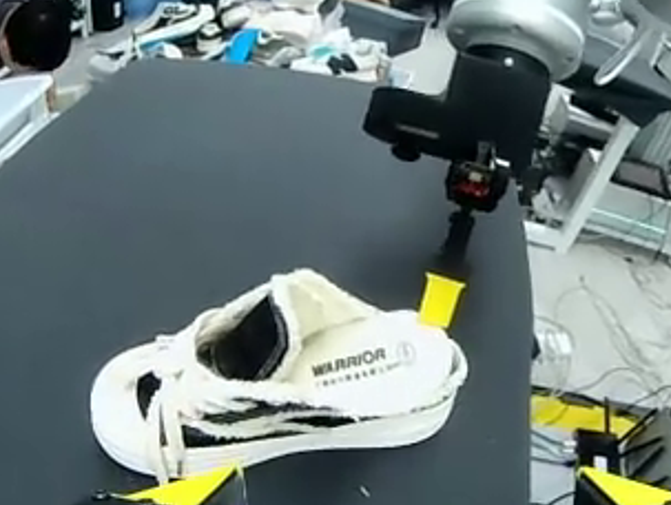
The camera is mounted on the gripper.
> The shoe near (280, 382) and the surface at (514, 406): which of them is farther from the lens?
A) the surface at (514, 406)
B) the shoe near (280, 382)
A
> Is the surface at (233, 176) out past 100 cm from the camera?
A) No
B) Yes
A
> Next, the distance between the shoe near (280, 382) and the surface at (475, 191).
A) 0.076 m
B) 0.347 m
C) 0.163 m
C
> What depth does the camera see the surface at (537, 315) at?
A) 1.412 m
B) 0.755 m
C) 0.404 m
A
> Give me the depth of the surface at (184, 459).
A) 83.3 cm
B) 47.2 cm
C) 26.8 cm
C
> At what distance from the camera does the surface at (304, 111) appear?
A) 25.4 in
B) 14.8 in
A
